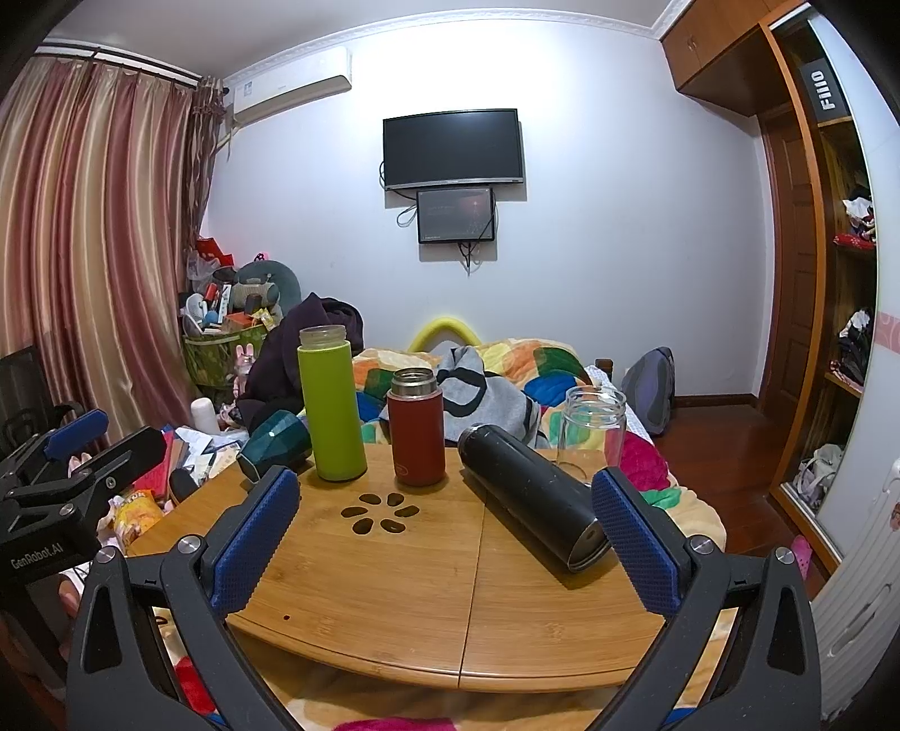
<question>What's the 3D distance the black flask seen at (531,495) to the round bamboo table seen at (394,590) in m? Just the number.</question>
<answer>0.139</answer>
<question>width of the short red cup seen at (417,428) in m? Just the number.</question>
<answer>0.059</answer>
<question>Looking at this photo, is the dark teal cup seen at (275,441) or the black flask farther from where the picture was taken?</question>
<answer>dark teal cup</answer>
<question>What's nearer the camera in this picture, the tall green cup seen at (331,405) or the round bamboo table?</question>
<answer>round bamboo table</answer>
<question>From the camera, how far is the short red cup seen at (417,428) in m? Just the number.</question>
<answer>0.365</answer>
<question>How long would the short red cup seen at (417,428) be if I held it up to a ruler in m? Just the number.</question>
<answer>0.136</answer>
<question>Estimate the real-world distance between the short red cup seen at (417,428) and the tall green cup seen at (331,405). Give it in m. Just the number.</question>
<answer>0.100</answer>
